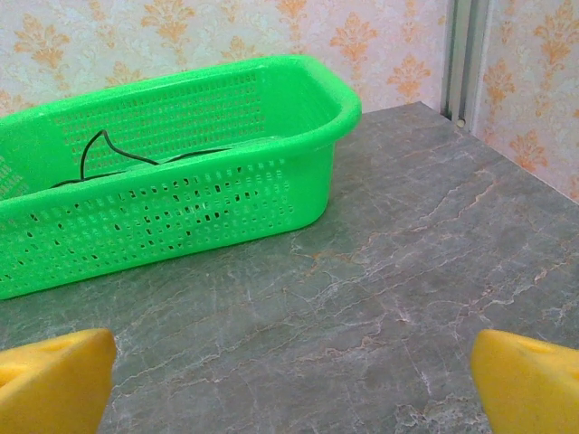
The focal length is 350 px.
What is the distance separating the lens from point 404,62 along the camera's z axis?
0.47 meters

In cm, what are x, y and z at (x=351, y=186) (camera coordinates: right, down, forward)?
(5.7, -2.7, 34.4)

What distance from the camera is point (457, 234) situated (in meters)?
0.27

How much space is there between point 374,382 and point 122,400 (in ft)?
0.47

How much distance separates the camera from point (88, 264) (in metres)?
0.28

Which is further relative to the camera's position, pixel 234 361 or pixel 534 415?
pixel 234 361

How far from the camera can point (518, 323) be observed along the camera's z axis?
202 mm

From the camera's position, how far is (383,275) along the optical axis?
24.8cm

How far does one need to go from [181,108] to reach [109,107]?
0.08 m

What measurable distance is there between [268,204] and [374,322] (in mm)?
112

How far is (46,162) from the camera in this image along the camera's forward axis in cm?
41.8

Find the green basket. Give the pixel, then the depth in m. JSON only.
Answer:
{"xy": [181, 212], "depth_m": 0.254}

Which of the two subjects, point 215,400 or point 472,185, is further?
point 472,185

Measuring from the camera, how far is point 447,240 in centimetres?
26.5

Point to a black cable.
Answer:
[82,164]

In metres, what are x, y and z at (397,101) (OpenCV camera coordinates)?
(0.147, -0.158, 0.496)

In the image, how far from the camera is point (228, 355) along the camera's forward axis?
21.6cm

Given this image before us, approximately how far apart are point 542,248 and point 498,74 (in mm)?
267

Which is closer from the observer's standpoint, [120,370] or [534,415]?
[534,415]
